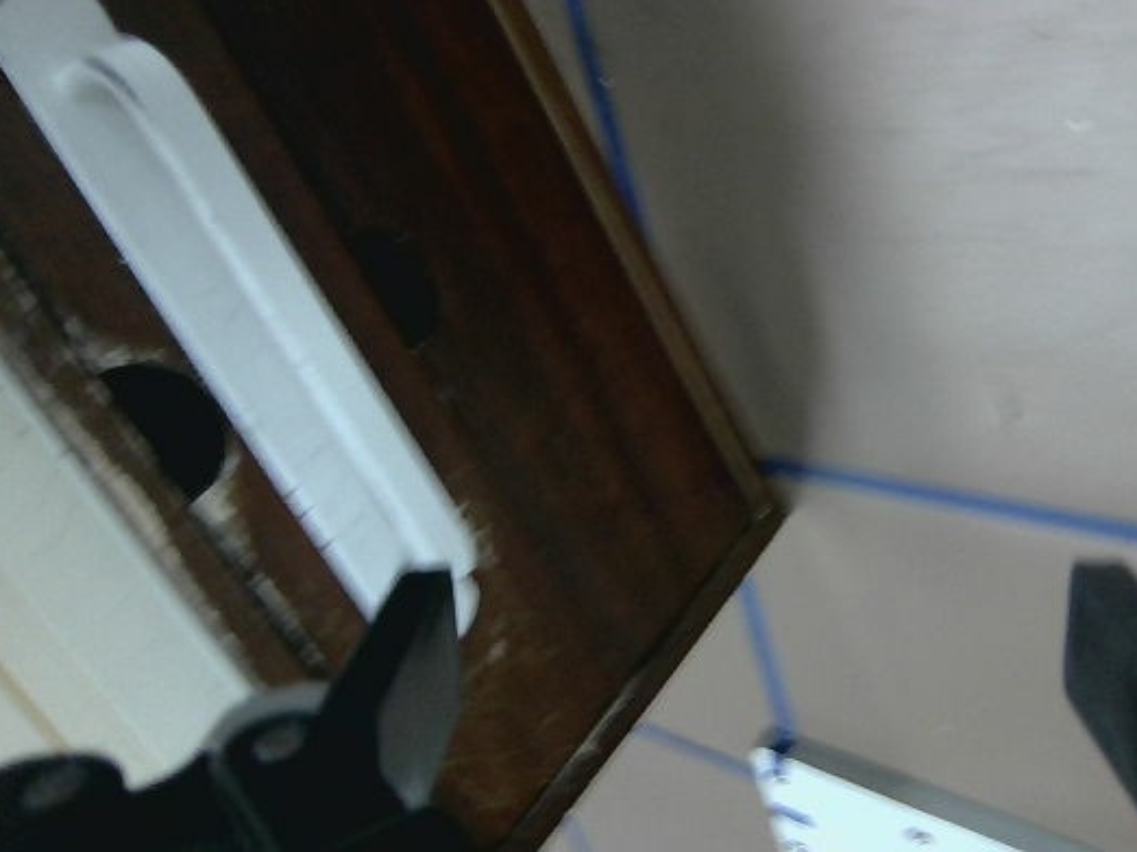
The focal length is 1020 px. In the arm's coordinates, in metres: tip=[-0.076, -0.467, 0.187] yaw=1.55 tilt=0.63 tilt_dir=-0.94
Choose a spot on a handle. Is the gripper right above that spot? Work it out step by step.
Handle: at (114, 110)
Going straight down, the gripper lands at: (1063, 156)
Offset right in the picture ≈ -0.185 m
Offset up in the picture ≈ 0.035 m
Picture right, in the arm's axes = (cos(yaw), sin(yaw)) = (cos(1.55), sin(1.55)) = (0.021, 1.000)
Picture up, in the arm's axes = (-sin(yaw), cos(yaw)) = (-1.000, 0.021)
Move = offset right × picture right + offset up × picture up = -0.185 × (0.021, 1.000) + 0.035 × (-1.000, 0.021) = (-0.039, -0.184) m
New position = tip + move = (-0.076, -0.467) + (-0.039, -0.184) = (-0.115, -0.651) m
Distance to move = √((-0.039)² + (-0.184)²) = 0.188 m
Lined up (within 0.02 m)? 0.188 ≥ 0.02, so no
